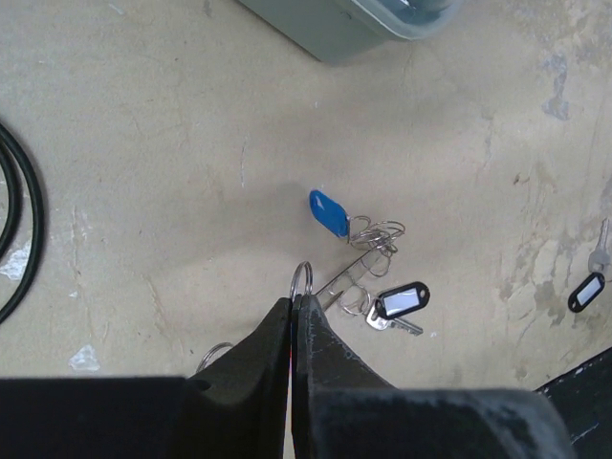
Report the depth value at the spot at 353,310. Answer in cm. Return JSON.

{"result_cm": 30.9}

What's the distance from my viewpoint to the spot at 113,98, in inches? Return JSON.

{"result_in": 9.9}

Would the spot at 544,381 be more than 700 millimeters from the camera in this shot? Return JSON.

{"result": false}

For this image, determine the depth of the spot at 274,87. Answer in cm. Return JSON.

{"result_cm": 27.9}

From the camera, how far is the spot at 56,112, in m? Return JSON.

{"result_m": 0.244}

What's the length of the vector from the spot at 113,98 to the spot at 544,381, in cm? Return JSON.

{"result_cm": 42.5}

